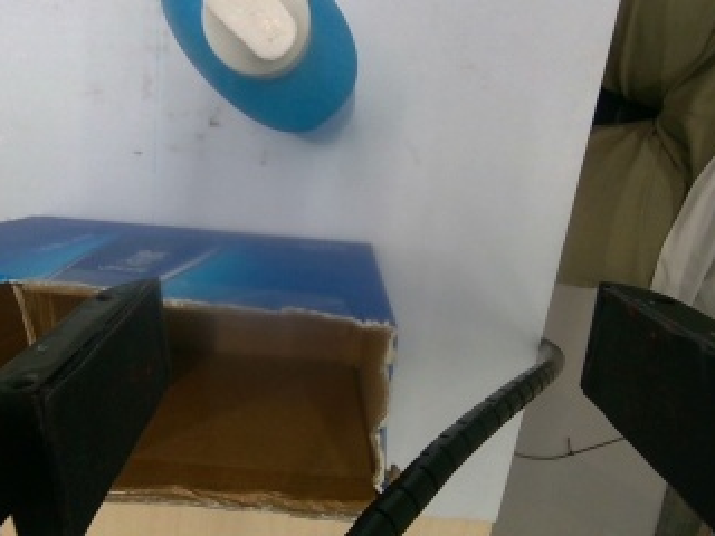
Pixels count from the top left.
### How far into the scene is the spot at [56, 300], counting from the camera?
204 millimeters

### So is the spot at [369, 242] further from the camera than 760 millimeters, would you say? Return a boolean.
false

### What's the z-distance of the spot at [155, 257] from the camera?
246 millimeters

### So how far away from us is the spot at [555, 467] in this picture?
1231 millimeters

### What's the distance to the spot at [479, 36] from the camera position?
329 millimeters

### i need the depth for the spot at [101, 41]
315 millimeters

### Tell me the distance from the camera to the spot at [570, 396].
1174 millimeters

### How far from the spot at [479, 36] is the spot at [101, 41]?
254 millimeters

